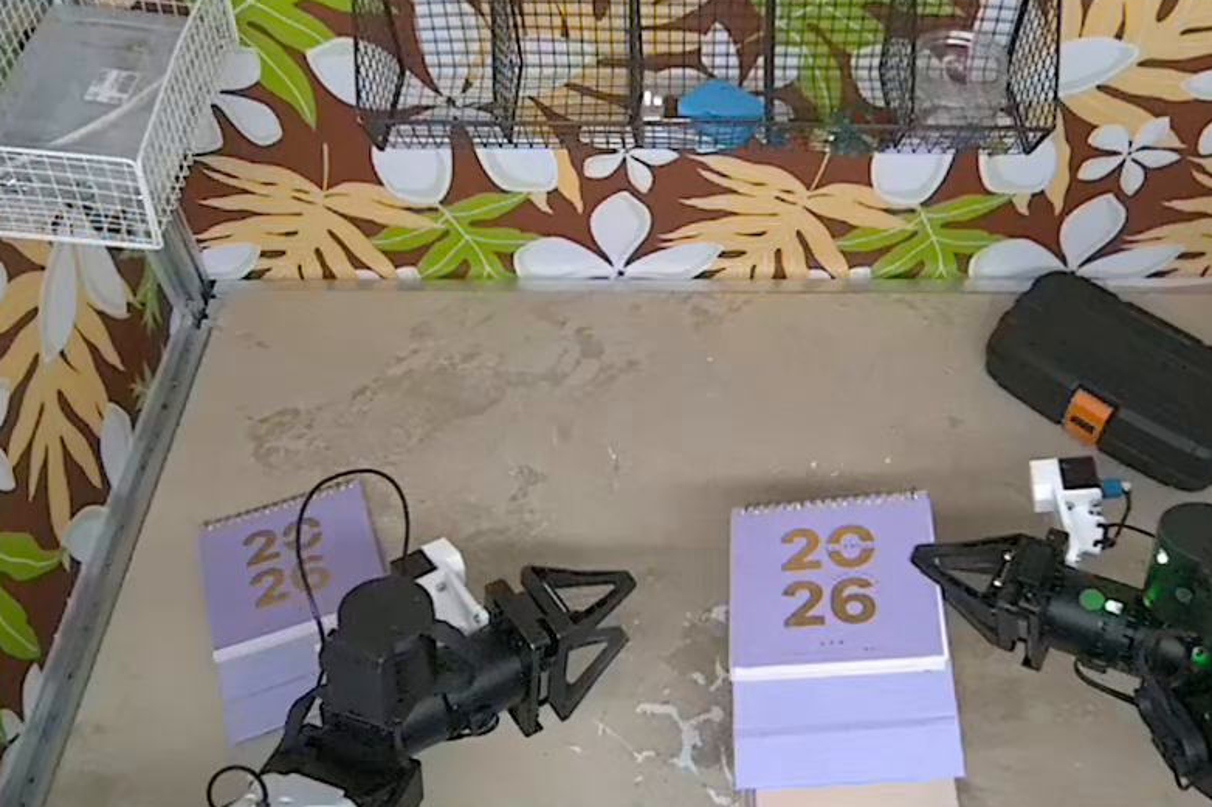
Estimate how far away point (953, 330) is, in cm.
119.2
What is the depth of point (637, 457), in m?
1.098
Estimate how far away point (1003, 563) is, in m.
0.786
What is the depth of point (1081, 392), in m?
1.072
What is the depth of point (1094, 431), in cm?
107.2
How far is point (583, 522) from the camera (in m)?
1.057
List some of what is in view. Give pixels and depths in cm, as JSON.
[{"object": "black wire basket back", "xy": [510, 24], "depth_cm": 98.8}, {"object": "blue object in basket", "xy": [726, 116], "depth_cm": 95.6}, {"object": "black tool case orange latch", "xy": [1167, 403], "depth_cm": 106.1}]
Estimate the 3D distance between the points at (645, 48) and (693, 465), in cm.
38.5
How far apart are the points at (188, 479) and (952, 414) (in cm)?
74.6
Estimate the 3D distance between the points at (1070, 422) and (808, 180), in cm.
35.5
